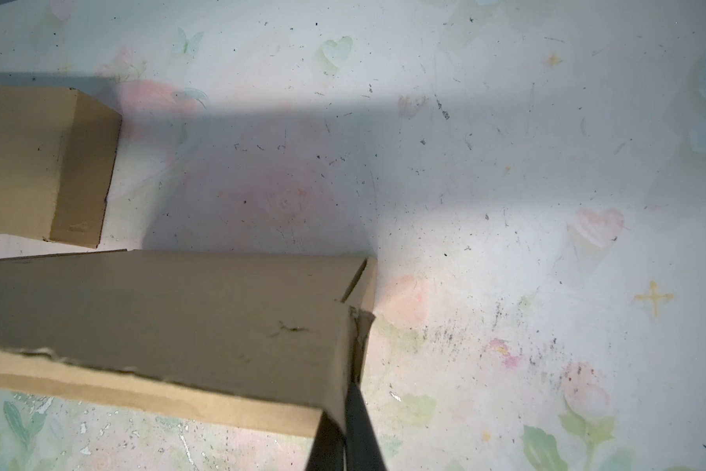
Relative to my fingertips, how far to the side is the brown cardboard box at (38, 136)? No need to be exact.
13 inches left

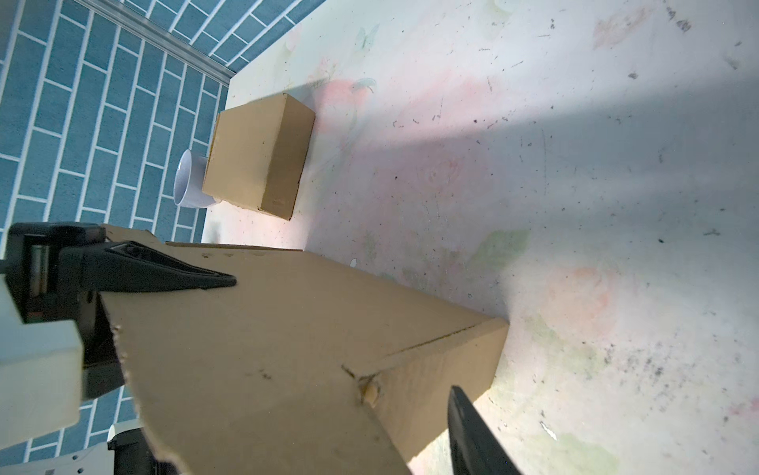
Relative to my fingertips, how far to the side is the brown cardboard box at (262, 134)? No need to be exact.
7 inches left

